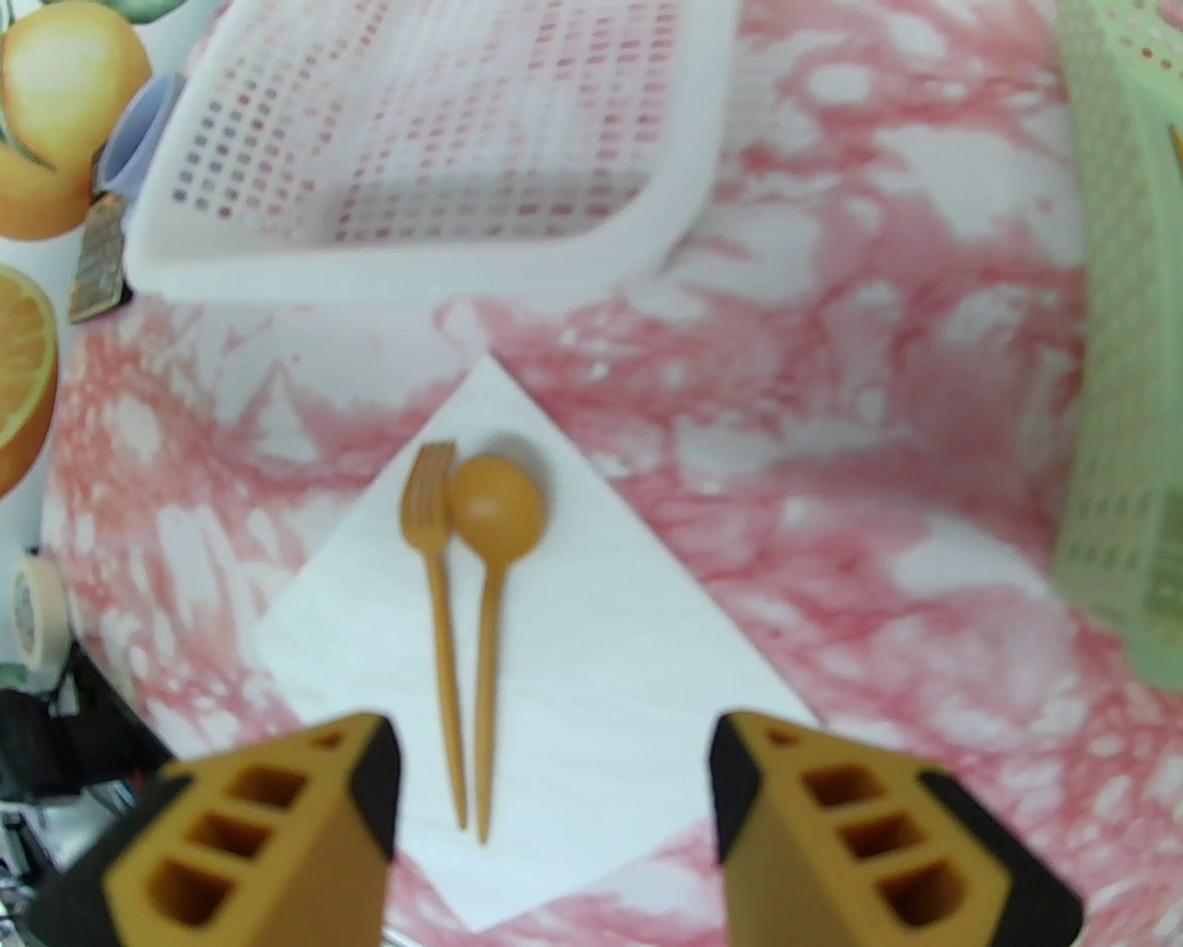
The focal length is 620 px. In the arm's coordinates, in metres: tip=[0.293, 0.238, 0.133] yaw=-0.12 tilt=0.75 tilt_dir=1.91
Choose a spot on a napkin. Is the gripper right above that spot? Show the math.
Napkin: at (591, 665)
Going straight down, the gripper lands at: (704, 642)
Offset right in the picture: about -0.043 m
Offset up in the picture: about -0.009 m
Picture right, in the arm's axes = (cos(yaw), sin(yaw)) = (cos(-0.12), sin(-0.12)) = (0.993, -0.120)
Picture up, in the arm's axes = (-sin(yaw), cos(yaw)) = (0.120, 0.993)
Move = offset right * picture right + offset up * picture up = -0.043 * (0.993, -0.120) + (-0.009) * (0.120, 0.993) = (-0.044, -0.004) m
Target = tip + move = (0.293, 0.238) + (-0.044, -0.004) = (0.249, 0.234) m
Length of the move = sqrt((-0.044)^2 + (-0.004)^2) = 0.044 m
Lined up (within 0.02 m)? 0.044 >= 0.02, so no
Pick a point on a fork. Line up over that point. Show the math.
Fork: at (442, 591)
Going straight down, the gripper lands at: (704, 642)
Offset right in the picture: about -0.106 m
Offset up in the picture: about 0.018 m
Picture right, in the arm's axes = (cos(yaw), sin(yaw)) = (cos(-0.12), sin(-0.12)) = (0.993, -0.120)
Picture up, in the arm's axes = (-sin(yaw), cos(yaw)) = (0.120, 0.993)
Move = offset right * picture right + offset up * picture up = -0.106 * (0.993, -0.120) + 0.018 * (0.120, 0.993) = (-0.103, 0.031) m
Target = tip + move = (0.293, 0.238) + (-0.103, 0.031) = (0.190, 0.269) m
Length of the move = sqrt((-0.103)^2 + 0.031^2) = 0.108 m
Lined up to begin with (within 0.02 m)? 0.108 >= 0.02, so no
